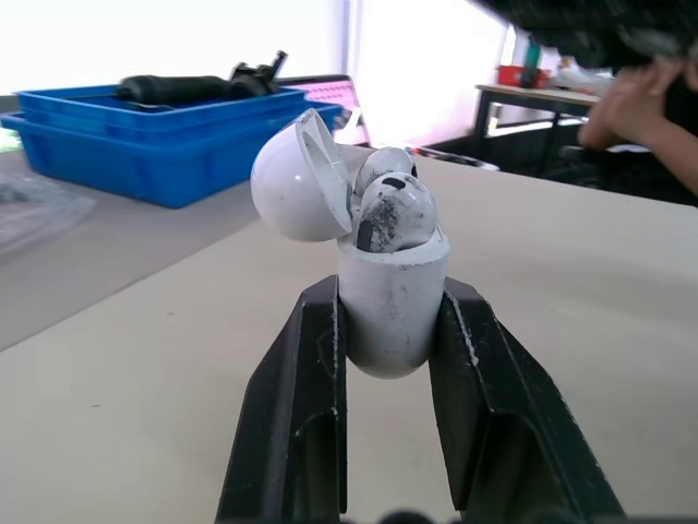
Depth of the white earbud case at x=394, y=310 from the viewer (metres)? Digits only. 0.073
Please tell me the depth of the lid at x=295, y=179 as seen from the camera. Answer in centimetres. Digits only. 6.6
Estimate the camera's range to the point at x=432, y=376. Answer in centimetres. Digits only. 8.5
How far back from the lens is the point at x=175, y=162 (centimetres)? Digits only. 36.9
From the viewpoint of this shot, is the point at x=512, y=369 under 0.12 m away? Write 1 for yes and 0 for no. 1
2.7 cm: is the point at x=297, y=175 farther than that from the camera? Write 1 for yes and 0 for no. 1
